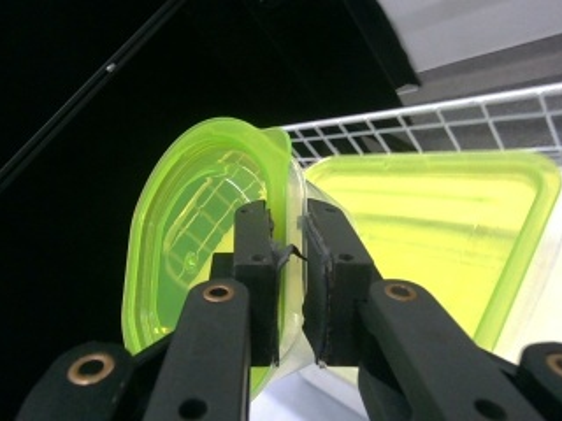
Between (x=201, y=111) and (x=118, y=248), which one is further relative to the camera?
(x=201, y=111)

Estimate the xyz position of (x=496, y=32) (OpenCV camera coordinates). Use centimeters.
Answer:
(83.8, -69.8, 155.3)

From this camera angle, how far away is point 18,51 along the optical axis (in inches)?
36.93

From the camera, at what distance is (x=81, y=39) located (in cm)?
102.5

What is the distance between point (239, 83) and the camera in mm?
1366

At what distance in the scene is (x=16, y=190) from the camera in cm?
94.8

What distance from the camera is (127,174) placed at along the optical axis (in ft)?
3.70

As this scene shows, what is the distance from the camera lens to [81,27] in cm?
102.2

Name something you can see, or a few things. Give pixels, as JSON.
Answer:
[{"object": "tub", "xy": [188, 237]}]

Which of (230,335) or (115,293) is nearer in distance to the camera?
(230,335)

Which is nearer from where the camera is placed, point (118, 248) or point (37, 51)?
point (37, 51)

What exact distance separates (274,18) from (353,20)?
0.26 m

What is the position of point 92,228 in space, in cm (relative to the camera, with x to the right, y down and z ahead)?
(-55.6, 5.4, 108.0)

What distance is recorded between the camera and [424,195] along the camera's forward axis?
21.2cm

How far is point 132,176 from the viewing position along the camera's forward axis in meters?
1.14

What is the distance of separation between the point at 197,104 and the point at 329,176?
1088 mm

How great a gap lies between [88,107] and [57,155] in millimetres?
161

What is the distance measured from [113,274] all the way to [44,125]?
1.536 feet
